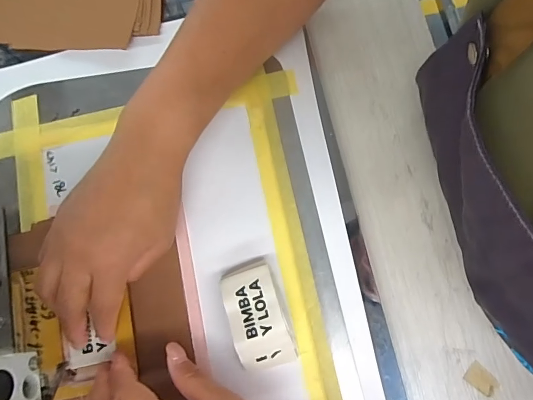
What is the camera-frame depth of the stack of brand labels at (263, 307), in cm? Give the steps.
Edges: (239, 268), (271, 367)
Physical size across the view ~ 8.0 cm
Size in the image = sqrt((271 - 239)**2 + (367 - 268)**2) = 104 px
Focal length ~ 380 px
Depth = focal length * physical size / size in the image = 380 * 8.0 / 104 = 29.2 cm
